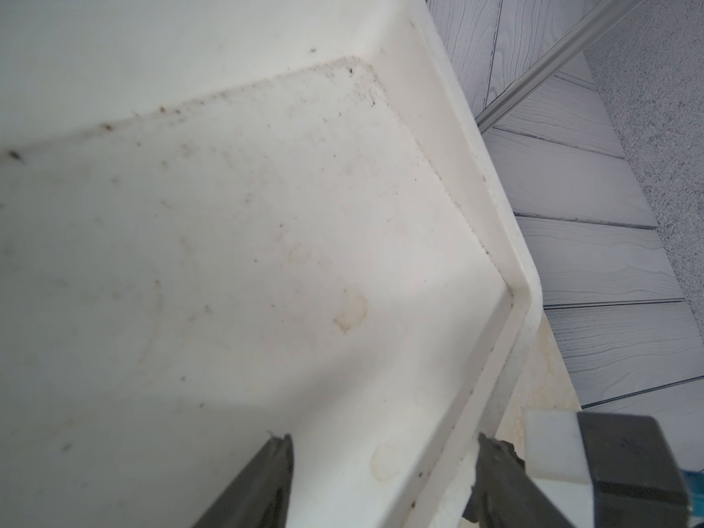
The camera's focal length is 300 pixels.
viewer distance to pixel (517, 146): 62.6 centimeters.
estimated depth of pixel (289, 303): 10.8 centimeters.
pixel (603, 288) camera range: 55.3 centimeters.
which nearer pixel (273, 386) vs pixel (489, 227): Pixel (273, 386).
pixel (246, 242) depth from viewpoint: 10.5 centimeters.
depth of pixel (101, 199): 8.6 centimeters.
